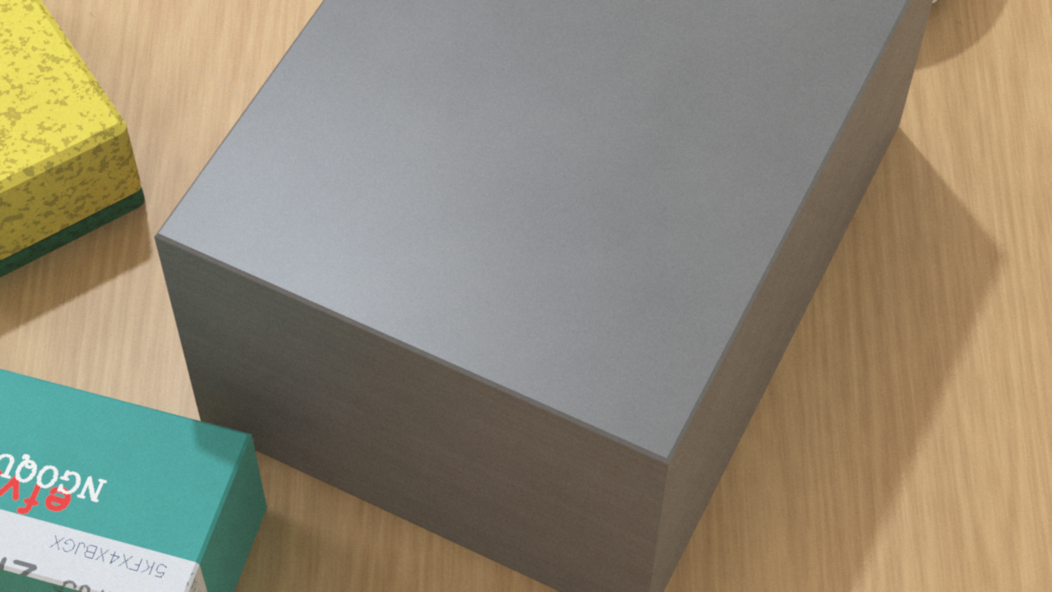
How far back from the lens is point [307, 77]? About 48.3 cm
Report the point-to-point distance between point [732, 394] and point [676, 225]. About 4.5 cm
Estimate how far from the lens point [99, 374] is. About 54.2 cm
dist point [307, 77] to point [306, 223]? About 4.0 cm
